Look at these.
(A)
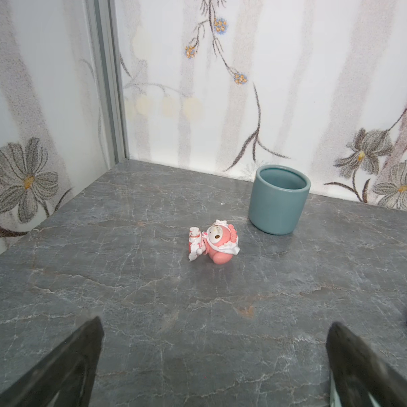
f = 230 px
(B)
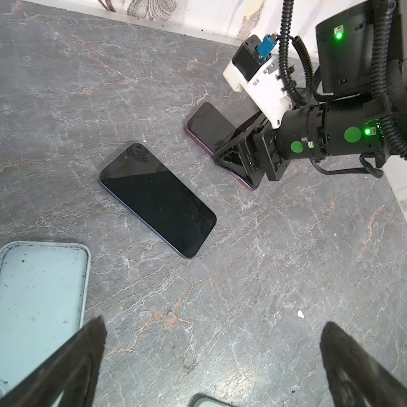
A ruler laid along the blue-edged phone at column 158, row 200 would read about 15 centimetres.
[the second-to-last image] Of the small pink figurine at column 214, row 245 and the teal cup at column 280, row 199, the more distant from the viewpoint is the teal cup.
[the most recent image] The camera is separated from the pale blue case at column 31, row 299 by 21 centimetres.
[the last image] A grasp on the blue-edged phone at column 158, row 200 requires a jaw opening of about 7 centimetres.
